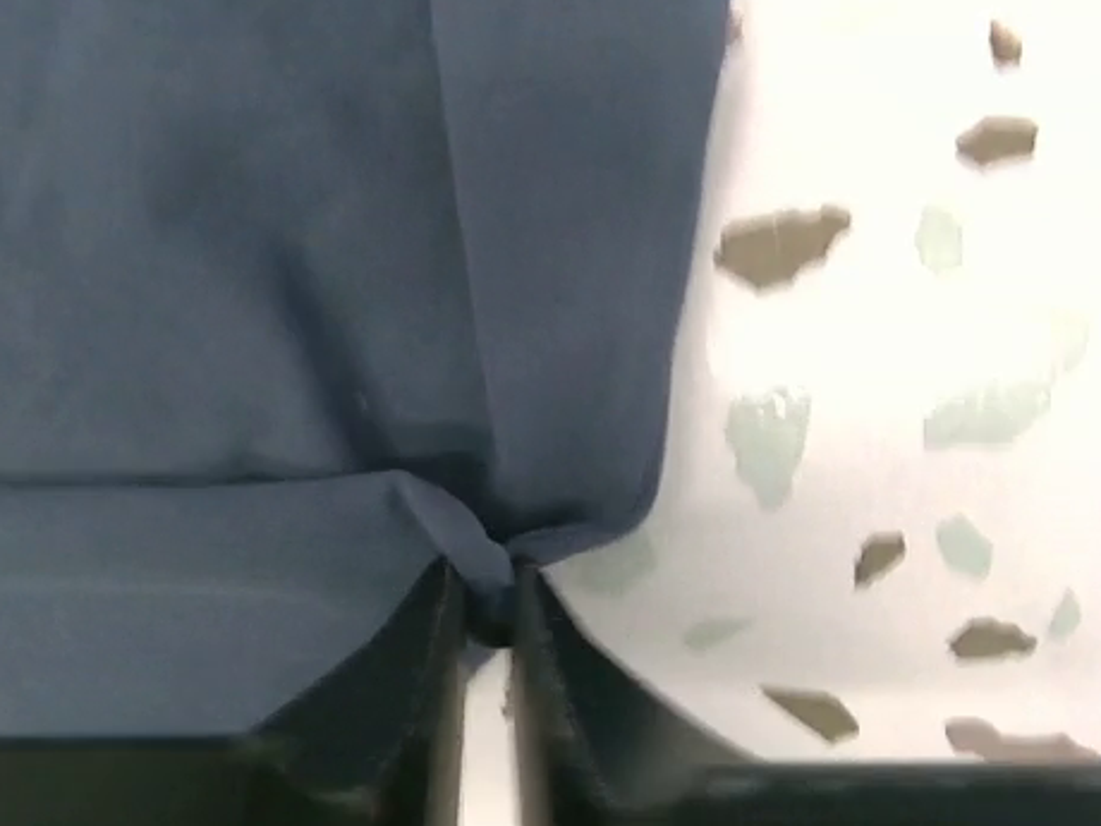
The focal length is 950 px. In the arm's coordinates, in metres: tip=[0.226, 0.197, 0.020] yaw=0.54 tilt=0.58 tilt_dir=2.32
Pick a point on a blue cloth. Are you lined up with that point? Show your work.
Blue cloth: at (202, 247)
Spot straight below the gripper: (494, 563)
Error right in the image ≈ -0.045 m
Error up in the image ≈ 0.051 m
Image right, in the arm's axes = (cos(yaw), sin(yaw)) = (cos(0.54), sin(0.54)) = (0.858, 0.514)
Image up, in the arm's axes = (-sin(yaw), cos(yaw)) = (-0.514, 0.858)
Move = error right · image right + error up · image up = -0.045 · (0.858, 0.514) + 0.051 · (-0.514, 0.858) = (-0.065, 0.021) m
Goal = tip + move = (0.226, 0.197) + (-0.065, 0.021) = (0.161, 0.218) m
Length of the move = √((-0.065)² + 0.021²) = 0.068 m
Lined up (within 0.02 m)? 0.068 ≥ 0.02, so no
